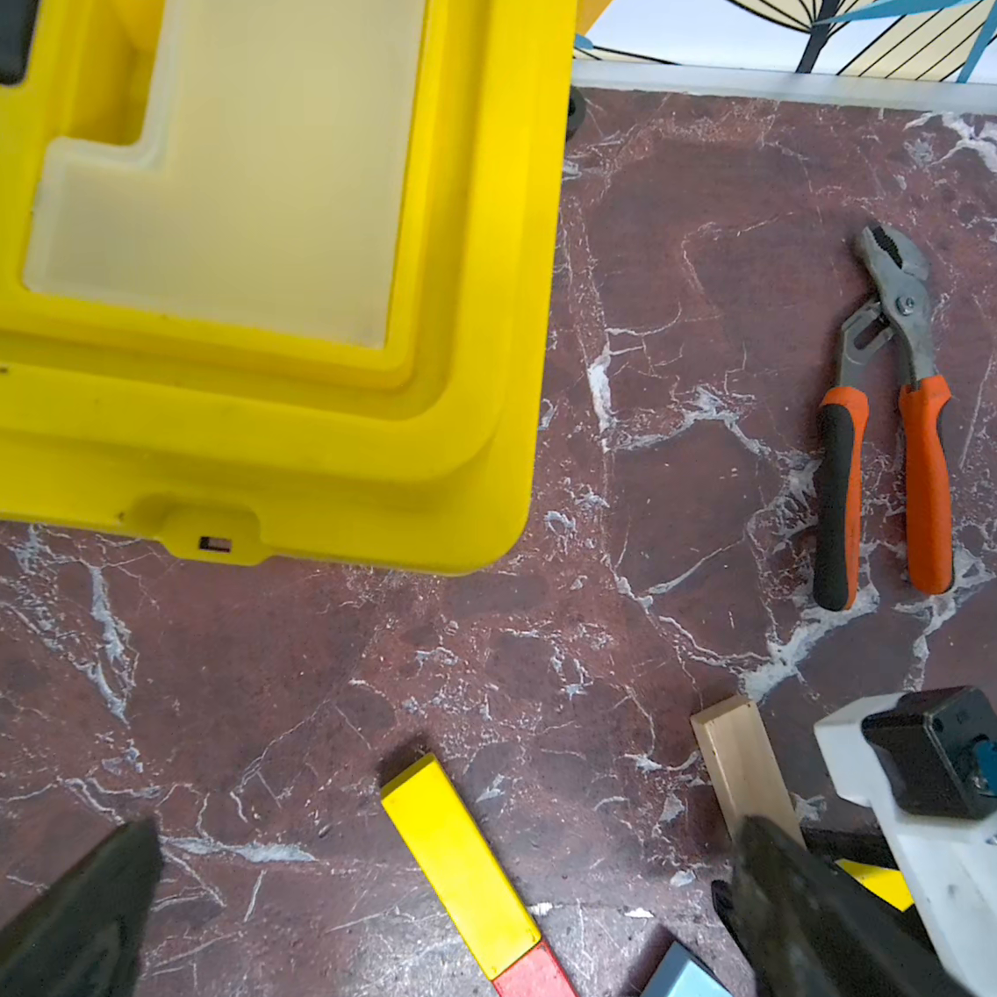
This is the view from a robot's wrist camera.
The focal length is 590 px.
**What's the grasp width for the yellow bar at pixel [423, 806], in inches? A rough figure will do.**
approx. 1 inch

